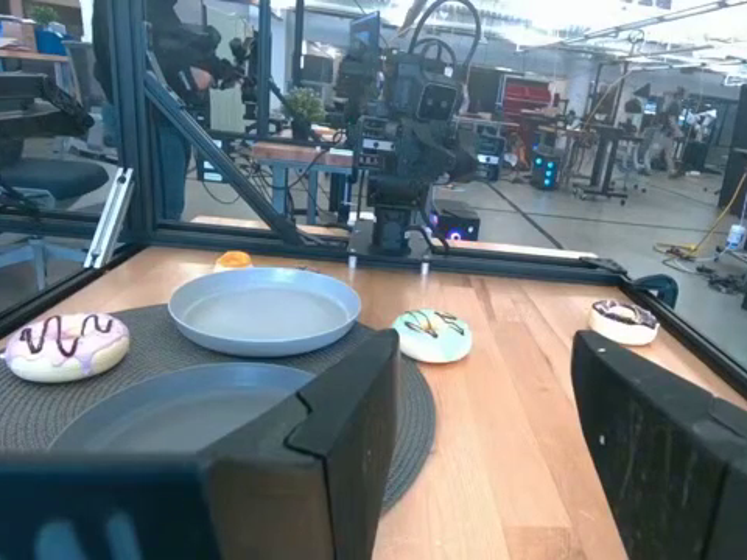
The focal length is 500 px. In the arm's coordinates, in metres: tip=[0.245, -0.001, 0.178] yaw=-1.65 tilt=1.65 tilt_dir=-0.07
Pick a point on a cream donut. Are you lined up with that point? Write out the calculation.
Cream donut: pixel (67, 347)
Going straight down, the gripper lands: below the picture
Error right in the picture ≈ -0.280 m
Error up in the picture ≈ 0.260 m
Picture right, in the arm's axes = (cos(yaw), sin(yaw)) = (cos(-1.65), sin(-1.65)) = (-0.079, -0.997)
Picture up, in the arm's axes = (-sin(yaw), cos(yaw)) = (0.997, -0.079)
Move = error right · picture right + error up · picture up = -0.280 · (-0.079, -0.997) + 0.260 · (0.997, -0.079) = (0.281, 0.259) m
Goal = tip + move = (0.245, -0.001) + (0.281, 0.259) = (0.526, 0.258) m
Distance to move = √(0.281² + 0.259²) = 0.382 m
Lined up (within 0.02 m)? 0.382 ≥ 0.02, so no
